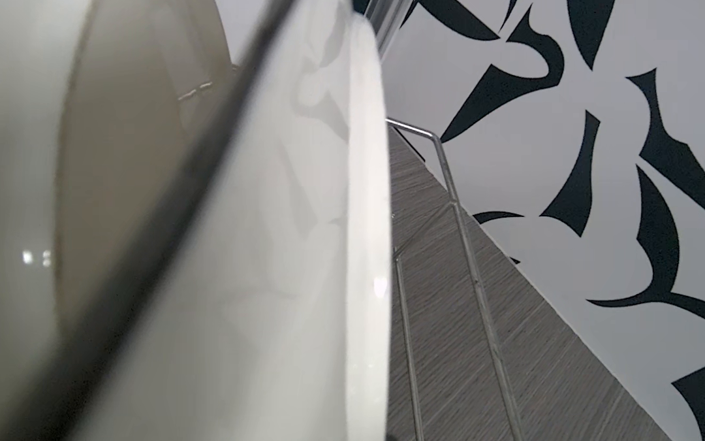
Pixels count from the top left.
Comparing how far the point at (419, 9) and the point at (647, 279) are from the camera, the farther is the point at (419, 9).
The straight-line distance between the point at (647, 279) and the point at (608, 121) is 0.14 meters.
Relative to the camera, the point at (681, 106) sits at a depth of 0.37 meters.
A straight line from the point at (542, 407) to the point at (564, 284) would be 0.18 meters long.
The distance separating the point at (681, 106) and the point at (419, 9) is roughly 0.29 meters.
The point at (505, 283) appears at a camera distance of 0.42 meters.
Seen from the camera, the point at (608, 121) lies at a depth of 0.41 meters.
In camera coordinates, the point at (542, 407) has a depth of 0.34 meters.
